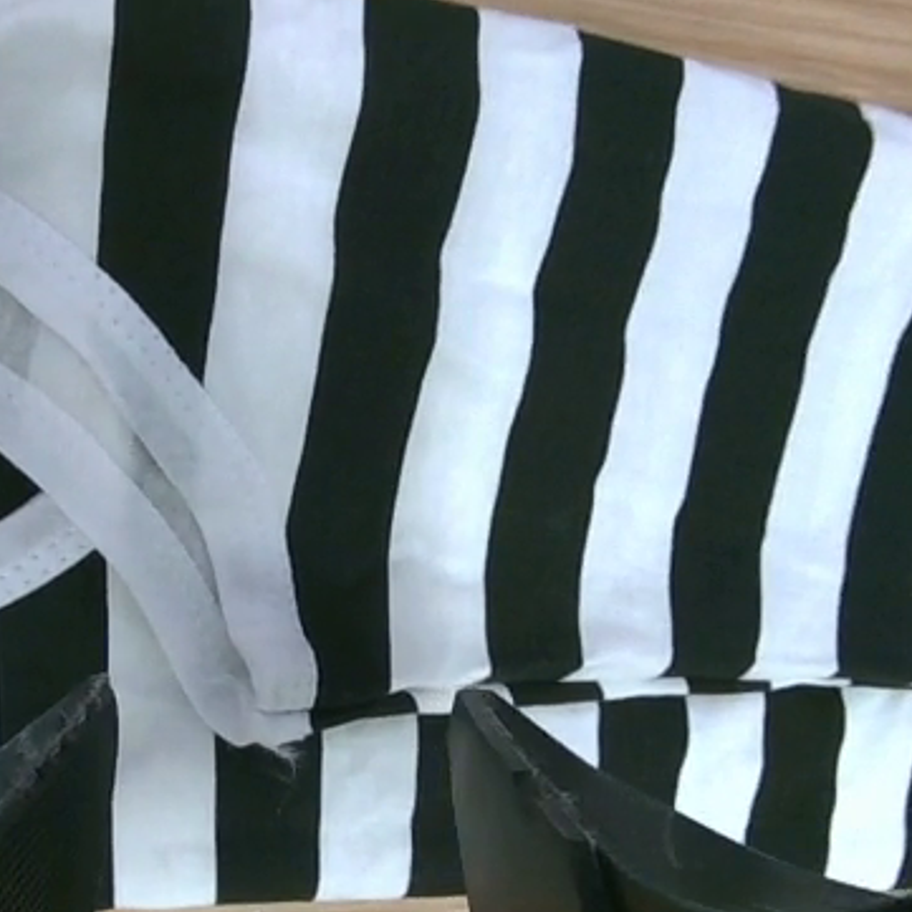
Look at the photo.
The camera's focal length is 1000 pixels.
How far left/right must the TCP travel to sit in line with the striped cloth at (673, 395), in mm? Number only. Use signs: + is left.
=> -72
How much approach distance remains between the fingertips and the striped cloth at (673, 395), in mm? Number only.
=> 67
